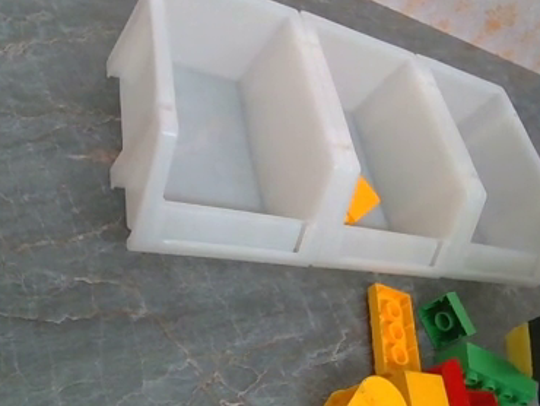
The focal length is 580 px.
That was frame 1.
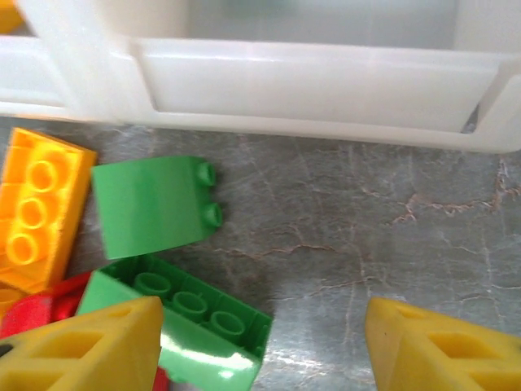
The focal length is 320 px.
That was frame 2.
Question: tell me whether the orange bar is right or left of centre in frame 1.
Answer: Right

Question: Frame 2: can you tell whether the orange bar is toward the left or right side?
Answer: Left

